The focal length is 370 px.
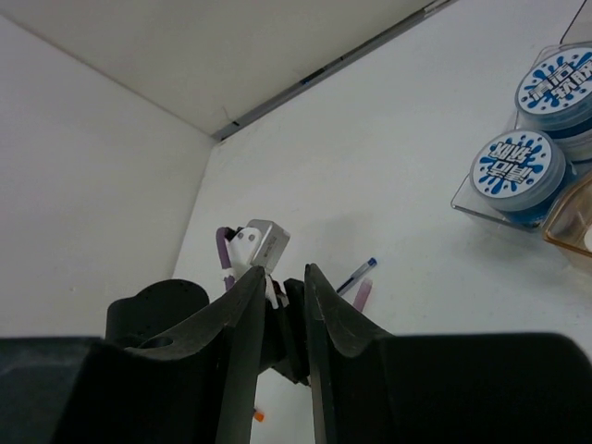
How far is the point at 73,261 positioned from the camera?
28.14 inches

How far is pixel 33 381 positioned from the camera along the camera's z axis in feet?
0.102

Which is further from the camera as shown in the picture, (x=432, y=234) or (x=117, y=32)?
(x=117, y=32)

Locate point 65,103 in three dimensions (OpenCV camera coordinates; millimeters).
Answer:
(-481, -252, 748)

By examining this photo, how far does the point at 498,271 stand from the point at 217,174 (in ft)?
2.211

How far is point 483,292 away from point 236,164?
0.608m

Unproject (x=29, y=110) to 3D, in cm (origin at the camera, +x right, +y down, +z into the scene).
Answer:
(-52.3, -22.2, 70.3)

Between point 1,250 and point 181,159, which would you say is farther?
point 181,159

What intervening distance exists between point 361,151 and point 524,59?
0.219 meters

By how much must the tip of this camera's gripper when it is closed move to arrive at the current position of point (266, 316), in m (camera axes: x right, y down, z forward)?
(-0.021, 0.060, 0.165)

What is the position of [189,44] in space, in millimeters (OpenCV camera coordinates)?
(-212, -351, 708)

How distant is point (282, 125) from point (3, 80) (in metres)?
0.534

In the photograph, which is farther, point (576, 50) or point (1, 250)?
point (1, 250)

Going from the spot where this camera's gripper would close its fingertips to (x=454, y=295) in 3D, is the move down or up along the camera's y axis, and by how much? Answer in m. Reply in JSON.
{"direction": "down", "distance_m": 0.049}

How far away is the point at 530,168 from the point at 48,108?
2.749 ft

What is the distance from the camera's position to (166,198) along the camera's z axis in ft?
2.836

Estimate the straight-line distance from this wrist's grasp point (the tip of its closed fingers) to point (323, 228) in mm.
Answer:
375

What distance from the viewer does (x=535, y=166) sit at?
26.3 cm

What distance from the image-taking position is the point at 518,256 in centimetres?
32.0

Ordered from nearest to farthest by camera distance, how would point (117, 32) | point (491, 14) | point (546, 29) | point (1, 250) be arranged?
1. point (546, 29)
2. point (491, 14)
3. point (1, 250)
4. point (117, 32)

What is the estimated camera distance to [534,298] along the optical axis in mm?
299

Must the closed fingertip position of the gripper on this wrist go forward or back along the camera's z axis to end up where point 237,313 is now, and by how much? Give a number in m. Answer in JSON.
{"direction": "back", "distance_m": 0.053}

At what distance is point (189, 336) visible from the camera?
7.7cm

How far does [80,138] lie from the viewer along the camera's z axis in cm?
75.7

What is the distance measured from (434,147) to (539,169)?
185 millimetres

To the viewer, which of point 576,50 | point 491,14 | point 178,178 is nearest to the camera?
point 576,50

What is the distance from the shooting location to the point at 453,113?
1.426 feet
